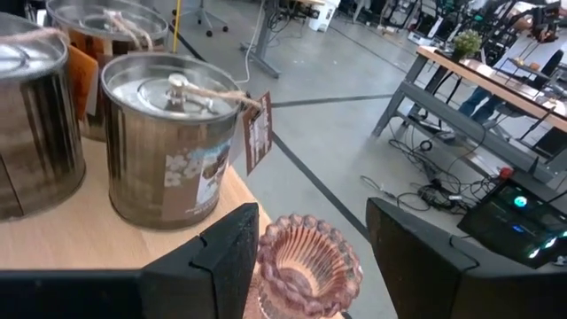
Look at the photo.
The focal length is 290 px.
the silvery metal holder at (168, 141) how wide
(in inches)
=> About 2.9 in, judging by the image.
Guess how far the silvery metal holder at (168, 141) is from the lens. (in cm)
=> Close to 14.5 cm.
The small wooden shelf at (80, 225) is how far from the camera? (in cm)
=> Approximately 17.5 cm.
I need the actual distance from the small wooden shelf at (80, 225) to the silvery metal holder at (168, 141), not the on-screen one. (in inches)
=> About 3.5 in.
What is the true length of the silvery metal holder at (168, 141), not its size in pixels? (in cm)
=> Best guess, 11.2 cm.
